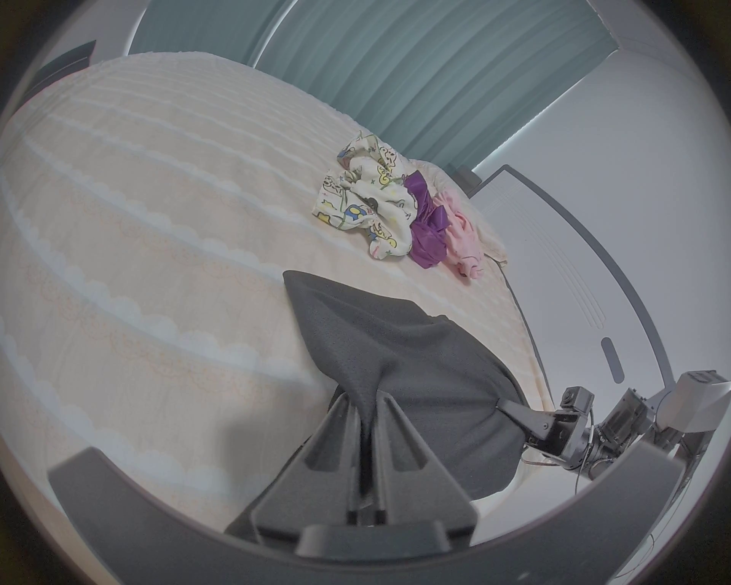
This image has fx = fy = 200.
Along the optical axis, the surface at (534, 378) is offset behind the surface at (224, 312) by 14.7 in.
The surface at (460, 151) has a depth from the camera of 49.7 in.
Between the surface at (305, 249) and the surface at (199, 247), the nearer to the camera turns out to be the surface at (199, 247).
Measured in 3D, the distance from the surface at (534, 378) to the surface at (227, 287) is 31.7 in.
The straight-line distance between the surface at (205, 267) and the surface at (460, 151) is 71.3 in.
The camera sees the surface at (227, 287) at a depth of 5.1 in.
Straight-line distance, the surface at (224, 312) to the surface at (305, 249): 4.0 in.
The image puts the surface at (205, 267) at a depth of 4.9 in.
